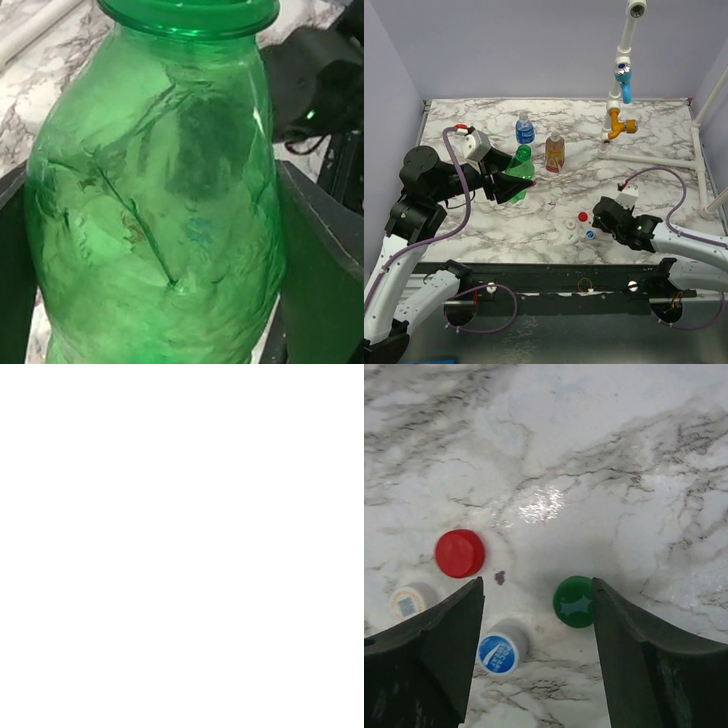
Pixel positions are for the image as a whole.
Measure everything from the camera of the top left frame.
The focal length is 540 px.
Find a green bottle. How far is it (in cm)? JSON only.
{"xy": [161, 223], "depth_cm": 10.8}
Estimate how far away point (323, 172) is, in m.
0.63
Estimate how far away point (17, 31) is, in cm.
66.7
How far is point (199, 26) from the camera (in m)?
0.10
